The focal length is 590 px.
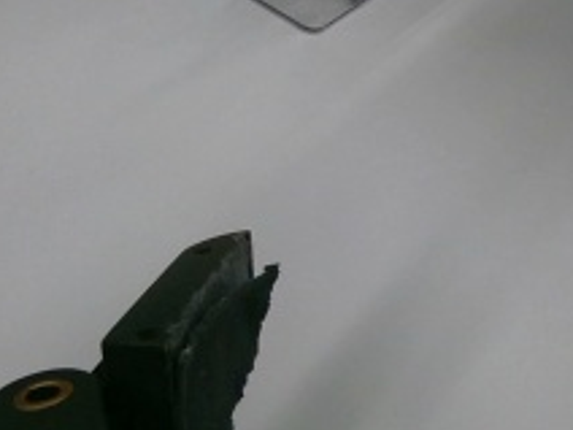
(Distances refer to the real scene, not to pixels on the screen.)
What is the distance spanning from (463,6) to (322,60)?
0.338 feet

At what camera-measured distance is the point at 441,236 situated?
24.5cm

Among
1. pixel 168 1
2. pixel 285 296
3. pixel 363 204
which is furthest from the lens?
pixel 168 1

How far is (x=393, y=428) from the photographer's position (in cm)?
19.8

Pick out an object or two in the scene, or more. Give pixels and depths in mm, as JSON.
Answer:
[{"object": "holder", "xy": [314, 1], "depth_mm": 319}]

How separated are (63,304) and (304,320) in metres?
0.086

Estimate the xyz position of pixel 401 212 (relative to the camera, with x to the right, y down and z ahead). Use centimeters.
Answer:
(5.0, -0.1, 25.2)

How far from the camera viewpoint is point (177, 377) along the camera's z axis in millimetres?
71

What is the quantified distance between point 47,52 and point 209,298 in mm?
258

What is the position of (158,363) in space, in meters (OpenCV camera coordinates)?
(-0.014, 0.017, 0.070)

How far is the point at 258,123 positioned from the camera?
0.919ft

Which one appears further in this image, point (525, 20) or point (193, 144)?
point (525, 20)

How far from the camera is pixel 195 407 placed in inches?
2.92

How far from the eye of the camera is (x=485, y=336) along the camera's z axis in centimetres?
21.7

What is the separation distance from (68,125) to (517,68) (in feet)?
0.745

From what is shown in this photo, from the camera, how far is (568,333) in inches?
8.60

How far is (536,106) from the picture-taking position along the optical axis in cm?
29.4

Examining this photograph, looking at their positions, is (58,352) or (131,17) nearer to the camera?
(58,352)
